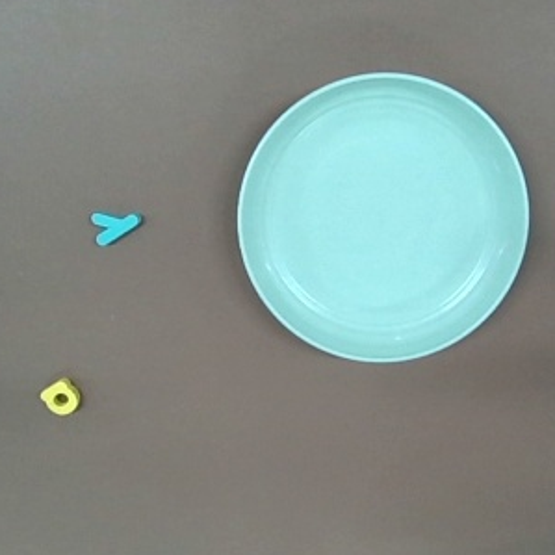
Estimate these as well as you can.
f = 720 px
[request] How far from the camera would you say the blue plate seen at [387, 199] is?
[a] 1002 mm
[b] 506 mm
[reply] [b] 506 mm
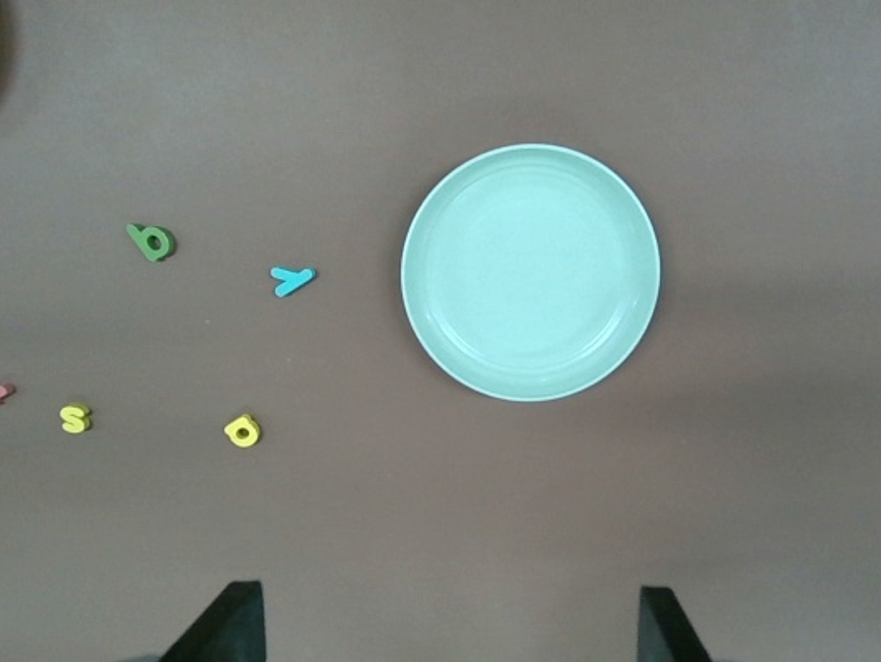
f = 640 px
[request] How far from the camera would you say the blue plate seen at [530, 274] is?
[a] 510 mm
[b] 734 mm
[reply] [a] 510 mm
